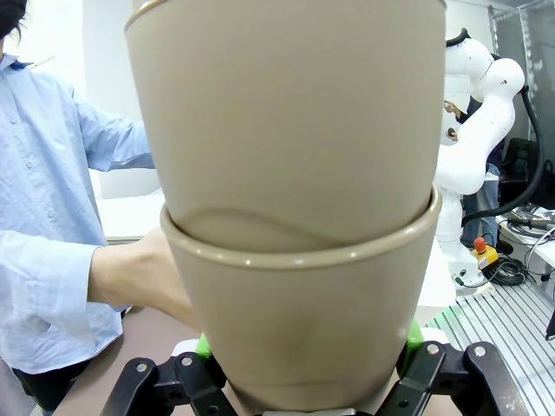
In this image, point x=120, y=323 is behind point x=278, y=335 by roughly 47.5 centimeters.
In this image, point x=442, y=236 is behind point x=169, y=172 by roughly 71.3 centimeters.
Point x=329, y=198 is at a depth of 6.0 centimeters.
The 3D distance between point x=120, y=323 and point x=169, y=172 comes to 60.6 centimeters.
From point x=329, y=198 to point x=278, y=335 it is 3.6 centimeters.
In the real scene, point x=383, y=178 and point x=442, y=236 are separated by 83.9 centimeters, point to point.
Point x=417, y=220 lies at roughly 7.0 centimeters from the camera.
